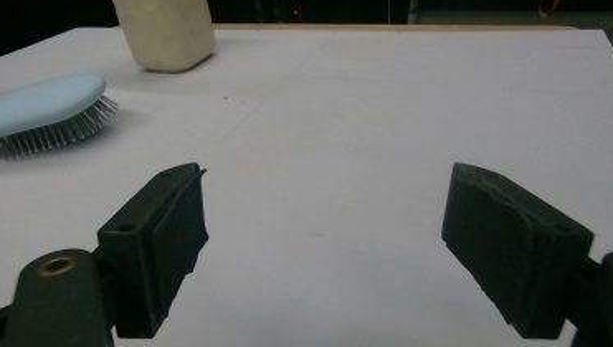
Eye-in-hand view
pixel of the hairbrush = [35, 106]
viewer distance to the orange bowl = No orange bowl in this image
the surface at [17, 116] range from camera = 26 cm
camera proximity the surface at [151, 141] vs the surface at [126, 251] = The surface at [126, 251]
